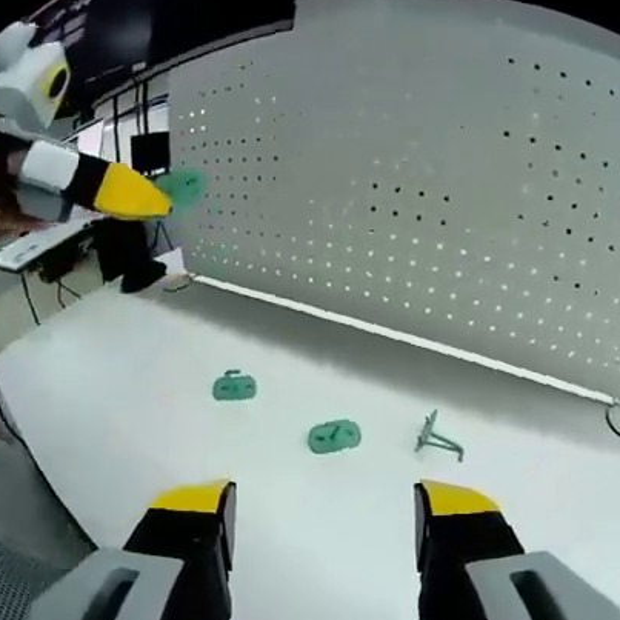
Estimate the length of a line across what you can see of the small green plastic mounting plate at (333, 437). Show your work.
Actual span: about 4.4 cm
Edges: (307, 442), (358, 431)
Apparent span = sqrt((358 - 307)^2 + (442 - 431)^2) = 52 px
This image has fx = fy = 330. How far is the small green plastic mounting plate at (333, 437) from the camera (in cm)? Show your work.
Depth = focal length * actual span / apparent span = 330 * 4.4 / 52 = 27.9 cm
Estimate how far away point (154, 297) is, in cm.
49.6
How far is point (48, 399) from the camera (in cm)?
29.1
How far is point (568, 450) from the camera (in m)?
0.23
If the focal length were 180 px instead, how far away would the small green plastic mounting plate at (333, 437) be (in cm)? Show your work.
Depth = focal length * actual span / apparent span = 180 * 4.4 / 52 = 15.2 cm
